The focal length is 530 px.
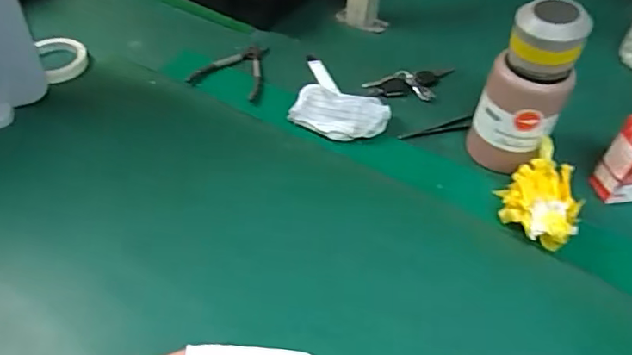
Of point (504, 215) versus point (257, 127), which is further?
point (257, 127)

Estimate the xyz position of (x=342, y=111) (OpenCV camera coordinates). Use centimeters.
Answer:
(3.4, -8.7, 70.7)

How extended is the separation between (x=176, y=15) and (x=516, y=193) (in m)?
0.623

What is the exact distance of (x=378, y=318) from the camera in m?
0.546

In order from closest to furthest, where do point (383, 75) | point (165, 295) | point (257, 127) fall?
point (165, 295) → point (257, 127) → point (383, 75)

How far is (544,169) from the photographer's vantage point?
640 millimetres

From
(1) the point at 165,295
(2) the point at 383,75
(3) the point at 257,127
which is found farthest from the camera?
(2) the point at 383,75

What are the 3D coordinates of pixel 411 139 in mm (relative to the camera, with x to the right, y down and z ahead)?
(127, -51, 723)

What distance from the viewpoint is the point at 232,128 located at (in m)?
0.700

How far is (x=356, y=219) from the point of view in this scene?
61.7 cm

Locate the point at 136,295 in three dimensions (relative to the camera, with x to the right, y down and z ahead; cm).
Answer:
(-18.6, 12.3, 53.7)

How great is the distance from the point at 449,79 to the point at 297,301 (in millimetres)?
438

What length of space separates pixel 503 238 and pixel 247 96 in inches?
15.23

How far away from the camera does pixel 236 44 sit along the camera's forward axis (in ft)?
2.738

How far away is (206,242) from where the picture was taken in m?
0.593

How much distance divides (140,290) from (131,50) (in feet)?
1.372

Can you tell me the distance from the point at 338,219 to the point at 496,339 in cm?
20.6

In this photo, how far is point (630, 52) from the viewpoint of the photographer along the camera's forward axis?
0.859 m

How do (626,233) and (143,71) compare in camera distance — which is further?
(143,71)

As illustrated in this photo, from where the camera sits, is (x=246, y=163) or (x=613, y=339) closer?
(x=613, y=339)

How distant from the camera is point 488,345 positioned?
1.728ft

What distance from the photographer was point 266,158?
0.673 metres

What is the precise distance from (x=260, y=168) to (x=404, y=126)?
21.2 cm
